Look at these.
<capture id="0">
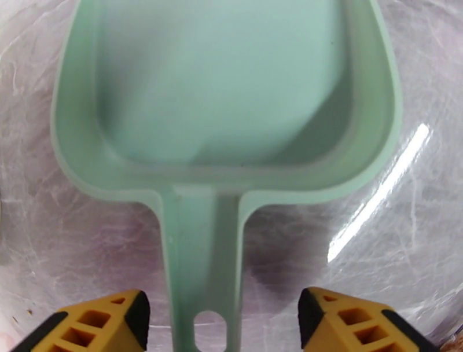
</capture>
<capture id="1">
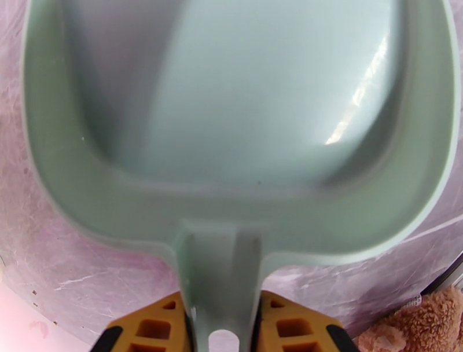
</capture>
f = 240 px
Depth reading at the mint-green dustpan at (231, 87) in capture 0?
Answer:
9.7 cm
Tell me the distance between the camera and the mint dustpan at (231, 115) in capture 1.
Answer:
8.6 cm
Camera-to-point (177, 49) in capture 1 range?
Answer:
7.8 cm
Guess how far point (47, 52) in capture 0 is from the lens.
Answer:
10.5 cm
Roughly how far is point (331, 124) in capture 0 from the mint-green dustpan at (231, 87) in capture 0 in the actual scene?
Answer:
4.5 cm
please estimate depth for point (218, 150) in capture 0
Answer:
10.3 cm
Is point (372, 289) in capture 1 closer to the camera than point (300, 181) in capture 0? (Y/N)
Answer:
N
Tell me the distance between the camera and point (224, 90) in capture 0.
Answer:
9.7 cm
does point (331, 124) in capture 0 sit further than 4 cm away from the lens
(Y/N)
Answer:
Y
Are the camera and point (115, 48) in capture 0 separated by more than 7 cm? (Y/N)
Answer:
Y
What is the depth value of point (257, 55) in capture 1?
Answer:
7.6 cm
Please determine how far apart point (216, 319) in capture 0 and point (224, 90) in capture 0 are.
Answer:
12.1 cm
